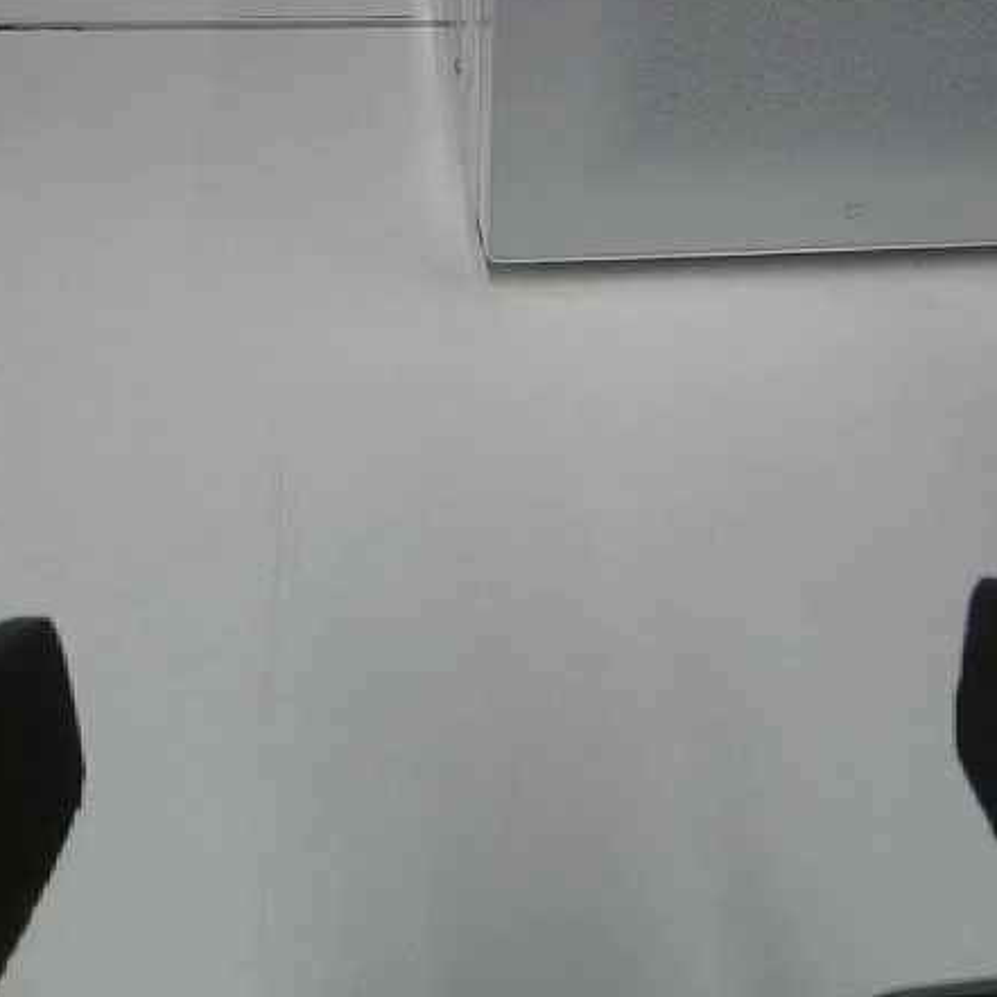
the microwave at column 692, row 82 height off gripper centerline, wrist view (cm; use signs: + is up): +3.3
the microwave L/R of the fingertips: right
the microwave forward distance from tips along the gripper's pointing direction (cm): 37.9
